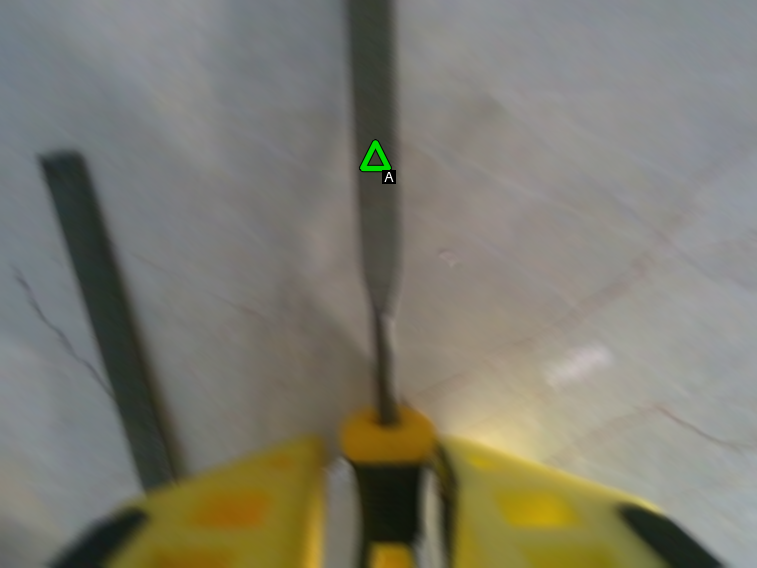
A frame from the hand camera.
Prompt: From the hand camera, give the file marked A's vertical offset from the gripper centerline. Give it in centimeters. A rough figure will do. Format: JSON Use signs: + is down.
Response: {"down_cm": -6}

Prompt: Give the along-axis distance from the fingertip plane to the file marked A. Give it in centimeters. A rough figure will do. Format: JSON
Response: {"answer_cm": 1}

